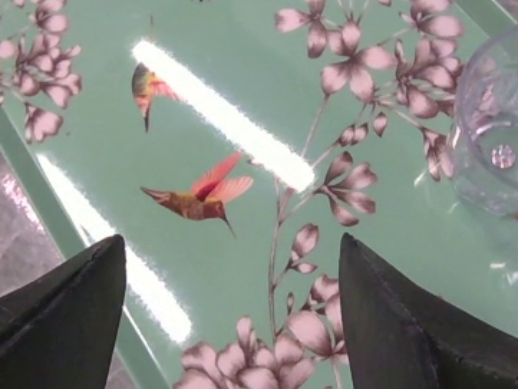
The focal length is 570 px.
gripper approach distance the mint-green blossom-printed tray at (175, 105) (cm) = 19.8
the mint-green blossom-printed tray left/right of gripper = left
